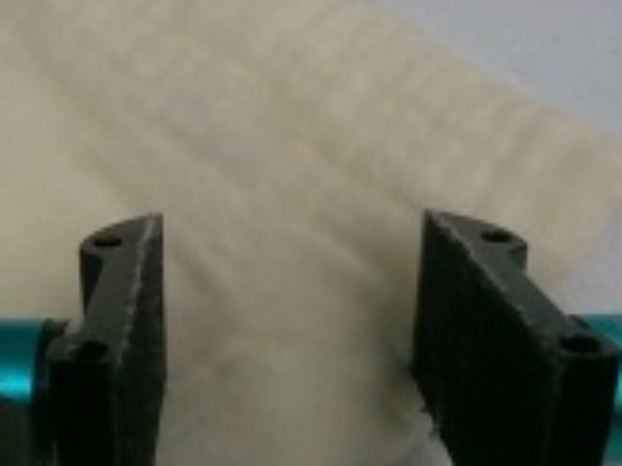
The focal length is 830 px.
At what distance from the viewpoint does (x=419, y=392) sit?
9.9cm

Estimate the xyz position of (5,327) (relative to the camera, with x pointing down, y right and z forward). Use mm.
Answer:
(9, -29, 75)

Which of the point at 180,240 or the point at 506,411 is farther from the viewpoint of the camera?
the point at 180,240

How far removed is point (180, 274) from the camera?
10.6 centimetres

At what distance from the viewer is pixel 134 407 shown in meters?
0.073

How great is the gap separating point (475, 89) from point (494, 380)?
6.0cm

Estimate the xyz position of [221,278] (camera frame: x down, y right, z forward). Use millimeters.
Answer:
(6, -12, 105)

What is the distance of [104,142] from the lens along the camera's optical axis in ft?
0.395

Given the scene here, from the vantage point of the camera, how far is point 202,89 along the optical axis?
0.410 ft

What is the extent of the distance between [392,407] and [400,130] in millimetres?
40

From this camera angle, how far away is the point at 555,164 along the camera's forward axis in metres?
0.117

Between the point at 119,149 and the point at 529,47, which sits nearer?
the point at 119,149

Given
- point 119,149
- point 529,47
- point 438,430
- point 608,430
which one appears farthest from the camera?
point 529,47

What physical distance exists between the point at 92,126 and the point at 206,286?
0.035 meters

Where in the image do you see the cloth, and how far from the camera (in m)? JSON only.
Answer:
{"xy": [164, 43], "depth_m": 0.131}

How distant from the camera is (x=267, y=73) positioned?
0.126 meters

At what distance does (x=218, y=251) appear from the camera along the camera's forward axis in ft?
0.354

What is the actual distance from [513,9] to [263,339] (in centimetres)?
8.1
